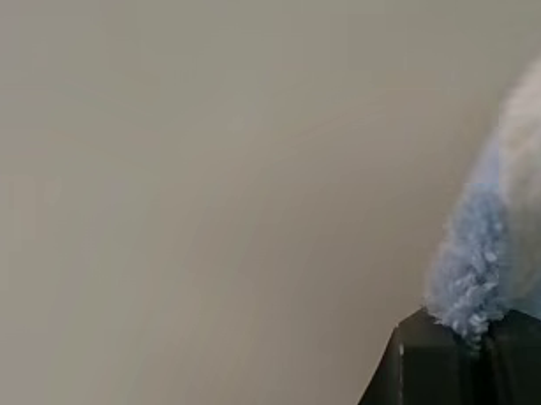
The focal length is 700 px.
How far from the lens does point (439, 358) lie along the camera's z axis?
2.83 inches

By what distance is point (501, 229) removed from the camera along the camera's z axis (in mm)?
86

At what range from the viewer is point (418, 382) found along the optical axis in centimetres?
6.9

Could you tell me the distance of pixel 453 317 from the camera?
8.0 cm

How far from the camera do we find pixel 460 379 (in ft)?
0.229
